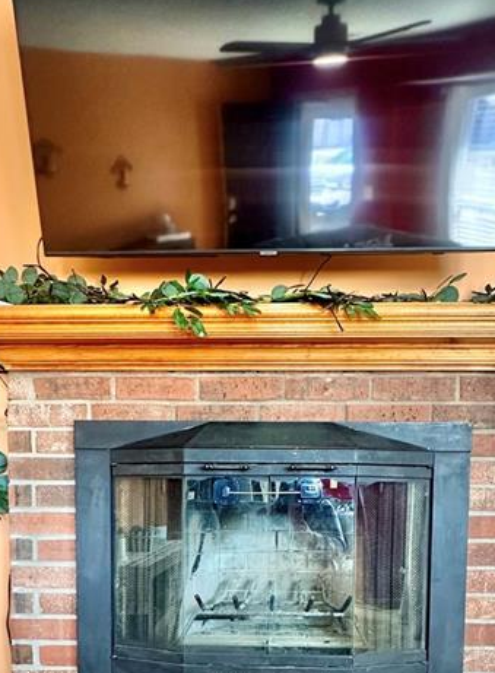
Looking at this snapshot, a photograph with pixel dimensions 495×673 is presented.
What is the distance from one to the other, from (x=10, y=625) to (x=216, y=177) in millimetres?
1255

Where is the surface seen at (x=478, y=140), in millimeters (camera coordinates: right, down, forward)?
(537, -446, 1314)

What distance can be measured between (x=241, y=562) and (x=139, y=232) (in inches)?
34.8

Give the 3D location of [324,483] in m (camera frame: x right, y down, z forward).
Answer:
(0.20, 0.38, 1.35)

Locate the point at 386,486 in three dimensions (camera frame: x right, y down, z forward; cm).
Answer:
(35, 38, 134)

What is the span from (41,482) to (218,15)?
121 cm

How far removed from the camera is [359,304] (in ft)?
4.02

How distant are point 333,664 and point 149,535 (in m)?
0.57

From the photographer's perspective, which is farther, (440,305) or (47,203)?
(47,203)

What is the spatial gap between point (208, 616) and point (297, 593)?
0.80ft

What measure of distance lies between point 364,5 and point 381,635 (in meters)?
1.50

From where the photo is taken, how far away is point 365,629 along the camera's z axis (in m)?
1.30

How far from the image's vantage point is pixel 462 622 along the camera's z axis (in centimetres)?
128

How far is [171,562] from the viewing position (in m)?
1.37

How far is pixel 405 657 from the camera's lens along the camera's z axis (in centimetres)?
127

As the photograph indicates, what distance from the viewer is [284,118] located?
4.45 feet

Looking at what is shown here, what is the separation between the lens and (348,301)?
1227 millimetres

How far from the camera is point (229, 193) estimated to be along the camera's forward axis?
4.55 ft

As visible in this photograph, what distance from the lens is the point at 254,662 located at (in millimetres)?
1283
